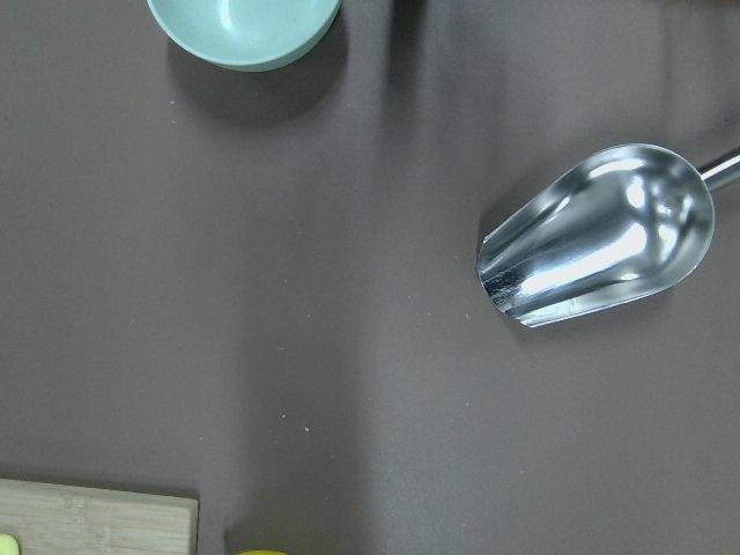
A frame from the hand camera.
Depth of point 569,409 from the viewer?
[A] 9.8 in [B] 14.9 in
[B]
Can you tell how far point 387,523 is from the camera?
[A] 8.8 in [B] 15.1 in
[B]
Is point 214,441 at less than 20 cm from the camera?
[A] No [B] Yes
[A]
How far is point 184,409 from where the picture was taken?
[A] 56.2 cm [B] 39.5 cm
[B]
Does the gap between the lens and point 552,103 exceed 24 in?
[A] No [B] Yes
[A]
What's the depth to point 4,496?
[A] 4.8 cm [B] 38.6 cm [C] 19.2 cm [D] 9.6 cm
[B]
